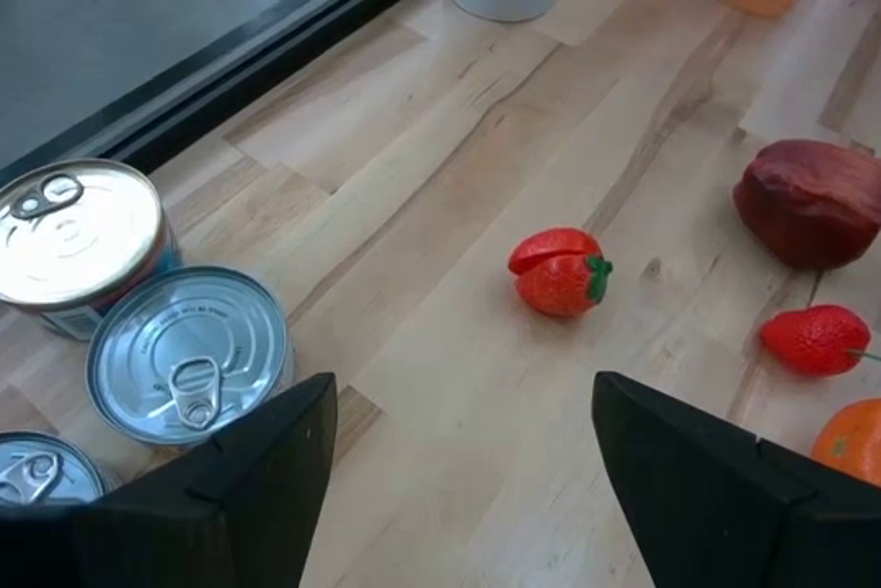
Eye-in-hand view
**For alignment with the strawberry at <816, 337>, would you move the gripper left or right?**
That's right.

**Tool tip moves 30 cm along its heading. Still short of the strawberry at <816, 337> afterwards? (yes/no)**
No.

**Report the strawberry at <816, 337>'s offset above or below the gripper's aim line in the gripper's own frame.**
You'd move 5.0 cm down.

